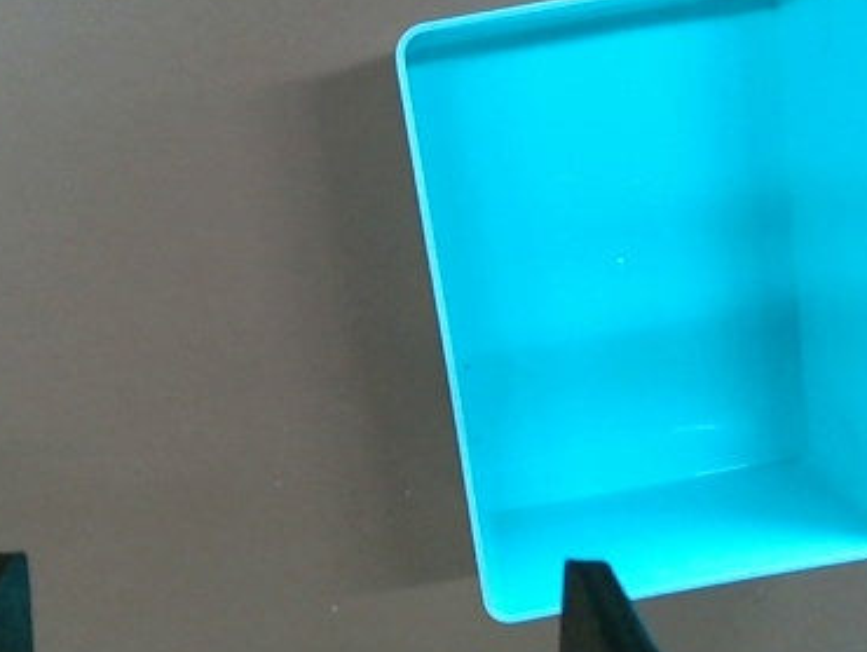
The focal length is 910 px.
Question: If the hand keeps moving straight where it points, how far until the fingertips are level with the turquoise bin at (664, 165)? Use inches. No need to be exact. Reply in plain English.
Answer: The approach-axis offset between the TCP and the turquoise bin is 15 inches.

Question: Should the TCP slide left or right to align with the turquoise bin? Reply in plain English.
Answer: With the gripper as reference, the turquoise bin sits to the right.

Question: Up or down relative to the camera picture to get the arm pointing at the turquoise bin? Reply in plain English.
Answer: To aim directly at the turquoise bin, the end effector must shift, in its own camera frame, up.

